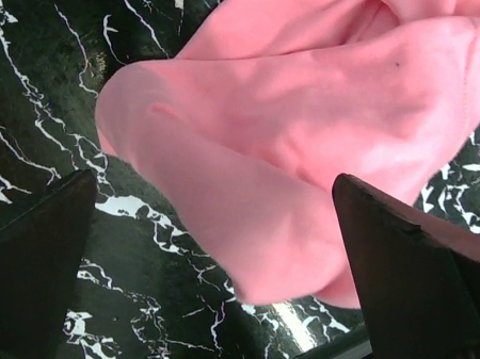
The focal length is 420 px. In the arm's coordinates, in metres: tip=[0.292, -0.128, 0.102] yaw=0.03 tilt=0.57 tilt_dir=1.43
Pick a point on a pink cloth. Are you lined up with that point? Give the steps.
Pink cloth: pixel (336, 116)
Spot straight below the gripper: (210, 167)
Offset right in the picture ≈ 0.059 m
Offset up in the picture ≈ 0.014 m
Picture right, in the arm's axes = (cos(yaw), sin(yaw)) = (cos(0.03), sin(0.03)) = (1.000, 0.030)
Picture up, in the arm's axes = (-sin(yaw), cos(yaw)) = (-0.030, 1.000)
Move = offset right × picture right + offset up × picture up = 0.059 × (1.000, 0.030) + 0.014 × (-0.030, 1.000) = (0.059, 0.016) m
New position = tip + move = (0.292, -0.128) + (0.059, 0.016) = (0.351, -0.112) m
Distance to move = √(0.059² + 0.016²) = 0.061 m
Lined up (within 0.02 m)? 0.061 ≥ 0.02, so no
